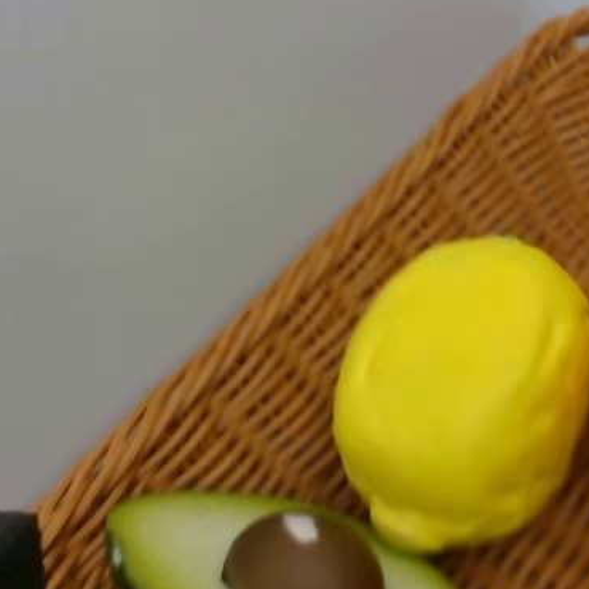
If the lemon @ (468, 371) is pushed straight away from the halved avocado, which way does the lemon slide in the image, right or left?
Right
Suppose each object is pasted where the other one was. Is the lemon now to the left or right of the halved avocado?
Left
